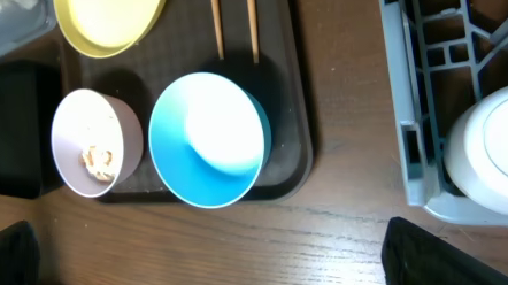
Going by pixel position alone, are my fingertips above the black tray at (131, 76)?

no

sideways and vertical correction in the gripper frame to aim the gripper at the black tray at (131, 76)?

left: 0.086 meters, then down: 0.068 meters

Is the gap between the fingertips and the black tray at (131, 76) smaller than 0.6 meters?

yes

